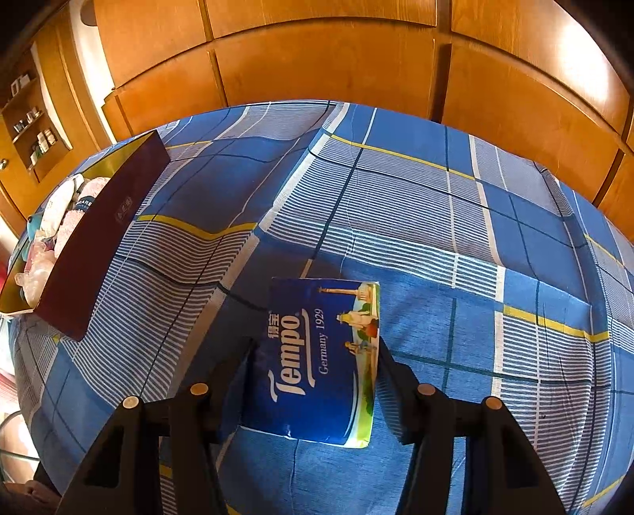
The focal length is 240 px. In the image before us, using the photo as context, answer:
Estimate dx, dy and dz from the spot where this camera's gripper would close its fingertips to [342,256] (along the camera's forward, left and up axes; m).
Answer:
(0.020, -0.018, 0.049)

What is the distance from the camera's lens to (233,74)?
30.0 centimetres

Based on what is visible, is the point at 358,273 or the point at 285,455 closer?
the point at 285,455

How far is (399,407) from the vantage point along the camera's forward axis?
69mm

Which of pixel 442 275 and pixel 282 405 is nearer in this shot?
pixel 282 405

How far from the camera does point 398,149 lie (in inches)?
8.62

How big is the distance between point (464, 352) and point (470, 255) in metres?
0.072

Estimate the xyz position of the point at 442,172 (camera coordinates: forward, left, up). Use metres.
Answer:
(0.199, -0.128, 0.103)

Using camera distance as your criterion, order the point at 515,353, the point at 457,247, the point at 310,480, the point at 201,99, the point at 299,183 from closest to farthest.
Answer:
the point at 310,480 < the point at 515,353 < the point at 457,247 < the point at 299,183 < the point at 201,99

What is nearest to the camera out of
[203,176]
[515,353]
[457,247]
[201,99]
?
[515,353]

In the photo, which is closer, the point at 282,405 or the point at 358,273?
the point at 282,405

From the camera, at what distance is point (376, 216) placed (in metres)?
0.168

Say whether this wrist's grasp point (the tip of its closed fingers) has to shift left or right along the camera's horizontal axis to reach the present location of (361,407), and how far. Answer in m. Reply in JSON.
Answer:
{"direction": "right", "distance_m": 0.018}

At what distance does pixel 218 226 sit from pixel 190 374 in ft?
0.375

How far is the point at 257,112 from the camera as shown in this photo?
1.007 feet

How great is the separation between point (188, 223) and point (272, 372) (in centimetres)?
14.8

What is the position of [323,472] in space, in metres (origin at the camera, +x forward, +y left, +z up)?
(0.083, -0.005, -0.088)

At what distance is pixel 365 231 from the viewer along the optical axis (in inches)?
6.25

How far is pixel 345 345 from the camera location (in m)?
0.094

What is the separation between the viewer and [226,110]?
0.325m

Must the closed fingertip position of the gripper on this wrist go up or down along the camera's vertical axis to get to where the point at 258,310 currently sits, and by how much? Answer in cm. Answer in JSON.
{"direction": "up", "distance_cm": 1.9}

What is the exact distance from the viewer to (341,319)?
0.328 feet

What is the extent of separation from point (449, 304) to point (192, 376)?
0.145 metres

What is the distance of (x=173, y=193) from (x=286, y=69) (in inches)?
10.83

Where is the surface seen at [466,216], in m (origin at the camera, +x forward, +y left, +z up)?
(0.168, -0.127, 0.050)

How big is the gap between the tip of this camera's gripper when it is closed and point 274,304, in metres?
0.038

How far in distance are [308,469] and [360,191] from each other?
18.8cm
